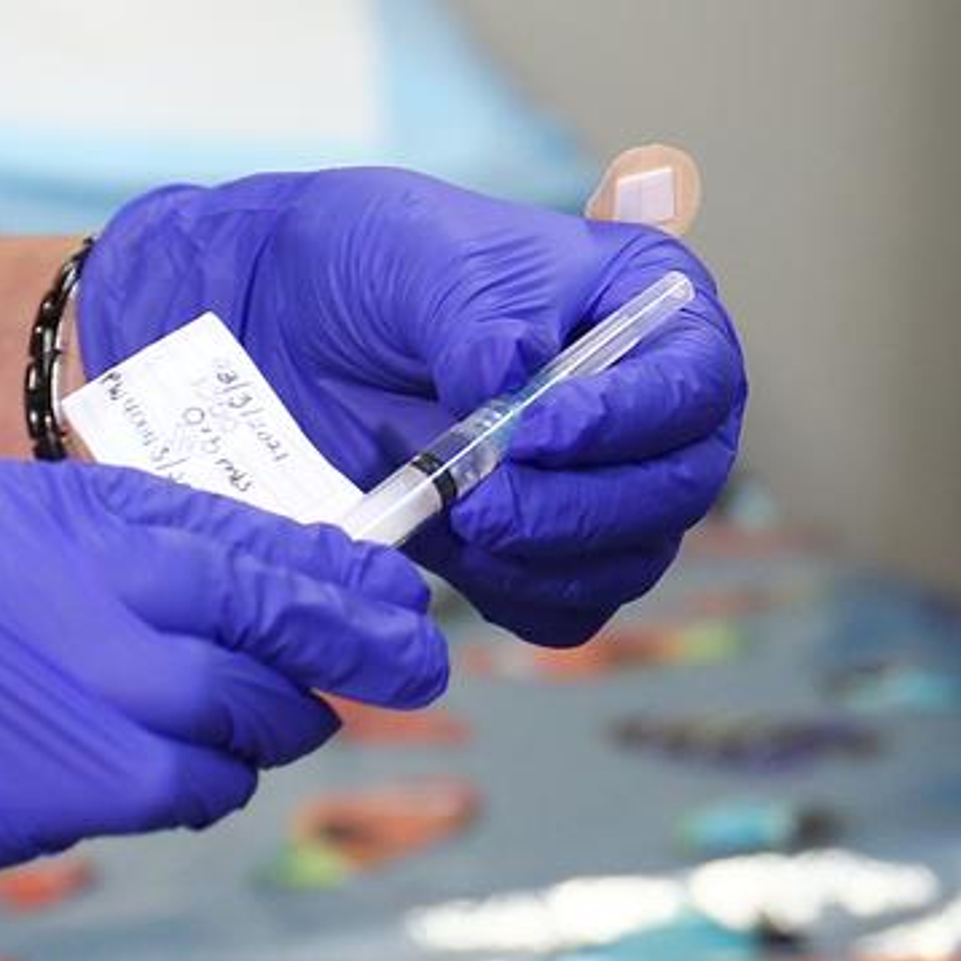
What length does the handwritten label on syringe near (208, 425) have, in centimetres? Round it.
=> About 5 centimeters
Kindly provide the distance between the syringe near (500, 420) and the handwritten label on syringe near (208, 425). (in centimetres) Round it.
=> About 5 centimeters
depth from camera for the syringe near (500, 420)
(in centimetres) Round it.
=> About 62 centimeters
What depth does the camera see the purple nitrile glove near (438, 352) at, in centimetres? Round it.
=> About 63 centimeters
